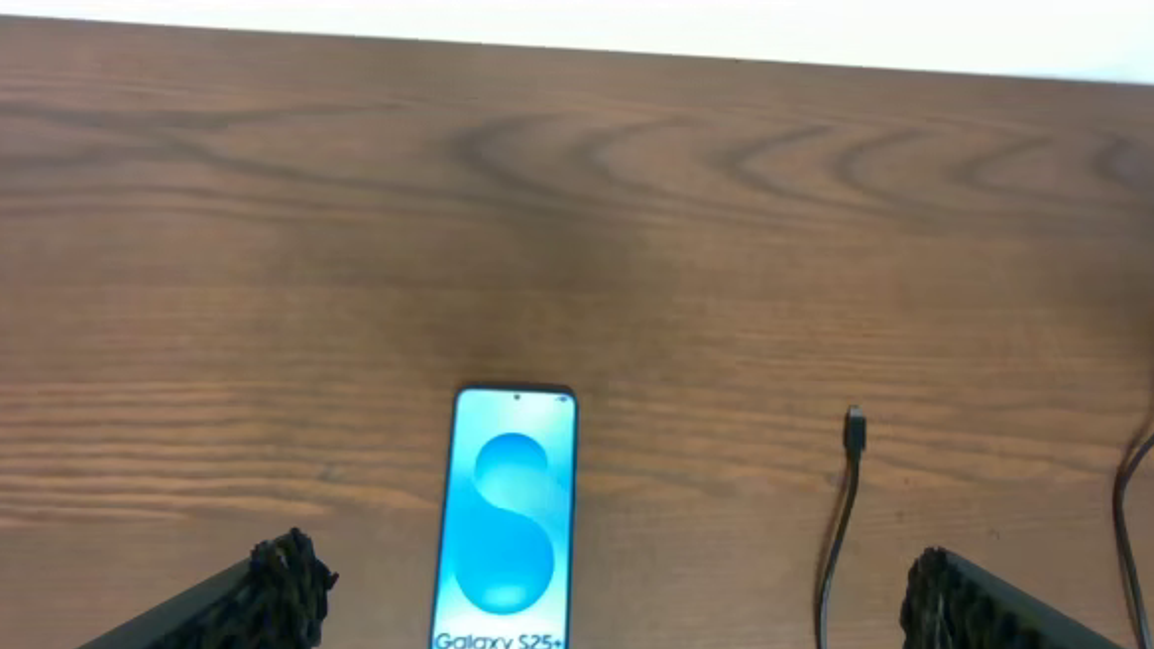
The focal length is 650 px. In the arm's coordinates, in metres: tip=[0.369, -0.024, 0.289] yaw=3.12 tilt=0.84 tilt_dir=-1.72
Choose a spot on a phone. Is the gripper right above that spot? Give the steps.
Phone: at (500, 602)
Where the gripper would land: (538, 603)
Gap right in the picture ≈ -0.021 m
Gap up in the picture ≈ 0.001 m
Picture right, in the arm's axes = (cos(yaw), sin(yaw)) = (cos(3.12), sin(3.12)) = (-1.000, 0.022)
Picture up, in the arm's axes = (-sin(yaw), cos(yaw)) = (-0.022, -1.000)
Move = gap right × picture right + gap up × picture up = -0.021 × (-1.000, 0.022) + 0.001 × (-0.022, -1.000) = (0.021, -0.001) m
New position = tip + move = (0.369, -0.024) + (0.021, -0.001) = (0.390, -0.025) m
Distance to move = √(0.021² + (-0.001)²) = 0.021 m
Lined up (within 0.02 m)? 0.021 ≥ 0.02, so no
